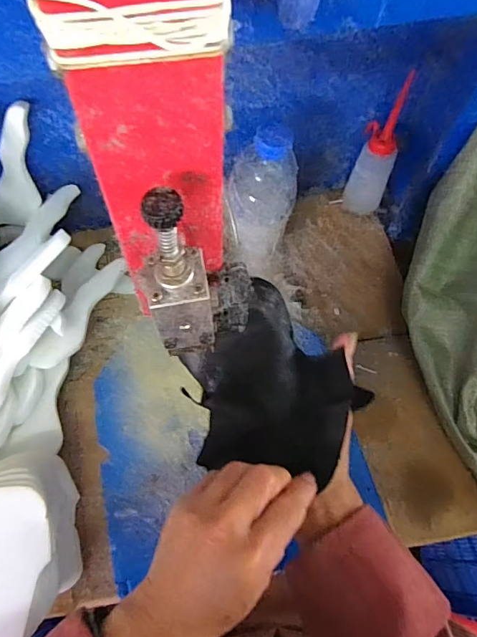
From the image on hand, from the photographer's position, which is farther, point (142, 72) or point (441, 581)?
point (441, 581)

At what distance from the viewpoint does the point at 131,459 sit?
50.0cm

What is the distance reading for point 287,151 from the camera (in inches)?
20.57

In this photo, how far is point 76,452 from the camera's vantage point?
0.499 meters

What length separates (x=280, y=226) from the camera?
1.997 ft

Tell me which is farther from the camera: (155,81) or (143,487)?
(143,487)

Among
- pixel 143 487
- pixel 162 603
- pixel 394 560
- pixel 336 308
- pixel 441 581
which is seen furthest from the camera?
pixel 441 581

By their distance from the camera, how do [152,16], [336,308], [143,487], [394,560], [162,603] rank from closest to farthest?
[152,16] → [162,603] → [394,560] → [143,487] → [336,308]

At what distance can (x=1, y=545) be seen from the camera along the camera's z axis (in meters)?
0.368

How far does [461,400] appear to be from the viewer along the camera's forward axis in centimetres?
48.5

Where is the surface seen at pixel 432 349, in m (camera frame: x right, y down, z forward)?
(0.209, 0.036, 0.508)

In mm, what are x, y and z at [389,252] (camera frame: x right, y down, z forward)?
(204, -88, 645)

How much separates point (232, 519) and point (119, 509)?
0.844 feet

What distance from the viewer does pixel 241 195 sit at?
0.552m

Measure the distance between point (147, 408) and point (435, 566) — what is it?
762 millimetres

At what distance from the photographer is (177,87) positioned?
0.172 meters

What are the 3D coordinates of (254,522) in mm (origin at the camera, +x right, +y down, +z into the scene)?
(10, 131, 276)

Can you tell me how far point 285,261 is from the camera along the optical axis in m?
0.639

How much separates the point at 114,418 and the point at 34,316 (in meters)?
0.156

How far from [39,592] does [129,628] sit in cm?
15.3

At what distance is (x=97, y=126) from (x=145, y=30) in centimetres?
4.3

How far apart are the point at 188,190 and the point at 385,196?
531 millimetres

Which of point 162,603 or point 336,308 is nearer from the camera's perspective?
point 162,603
